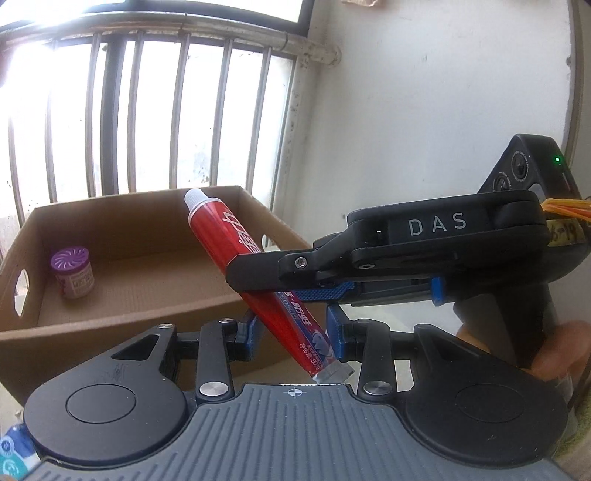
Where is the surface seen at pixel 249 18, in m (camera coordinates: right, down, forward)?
(-0.155, -0.665, 0.599)

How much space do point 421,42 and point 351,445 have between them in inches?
28.81

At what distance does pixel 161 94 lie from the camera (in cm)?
57.3

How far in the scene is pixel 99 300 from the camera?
304 millimetres

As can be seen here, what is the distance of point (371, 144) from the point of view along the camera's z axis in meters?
0.679

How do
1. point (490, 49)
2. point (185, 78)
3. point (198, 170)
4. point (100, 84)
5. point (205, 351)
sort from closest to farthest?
point (205, 351)
point (490, 49)
point (100, 84)
point (185, 78)
point (198, 170)

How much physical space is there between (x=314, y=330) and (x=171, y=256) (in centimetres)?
38.7

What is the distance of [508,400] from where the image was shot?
0.149 ft

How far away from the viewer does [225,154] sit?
0.755m

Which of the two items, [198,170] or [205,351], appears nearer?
[205,351]

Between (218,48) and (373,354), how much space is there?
80.3 cm

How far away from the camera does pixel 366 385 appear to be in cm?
6.4

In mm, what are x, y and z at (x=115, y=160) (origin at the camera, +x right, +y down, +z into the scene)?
(-493, -222, 585)

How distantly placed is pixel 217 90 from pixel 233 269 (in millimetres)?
713

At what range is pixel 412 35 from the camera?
49.1cm

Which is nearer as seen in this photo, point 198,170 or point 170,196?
point 170,196

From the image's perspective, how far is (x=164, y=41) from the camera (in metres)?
0.500

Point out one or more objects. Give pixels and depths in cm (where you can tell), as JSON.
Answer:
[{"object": "blue-and-white packet", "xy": [11, 455]}, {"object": "white wall", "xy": [424, 111], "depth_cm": 53.3}, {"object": "red toothpaste tube", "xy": [236, 251]}, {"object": "barred window", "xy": [147, 111]}, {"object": "open cardboard box", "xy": [155, 306]}, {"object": "purple-lidded jar", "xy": [71, 272], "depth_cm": 27.3}]
